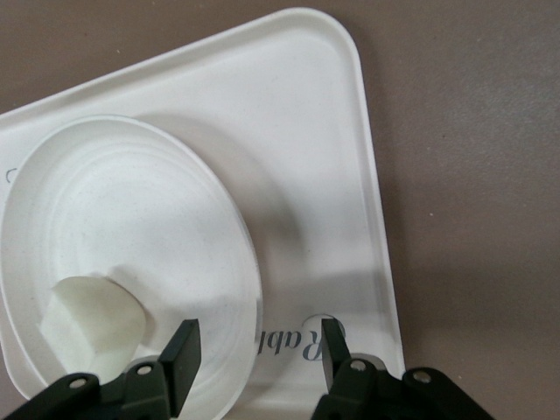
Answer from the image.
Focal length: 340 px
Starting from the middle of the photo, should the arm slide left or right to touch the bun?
left
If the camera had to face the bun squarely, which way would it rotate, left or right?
left
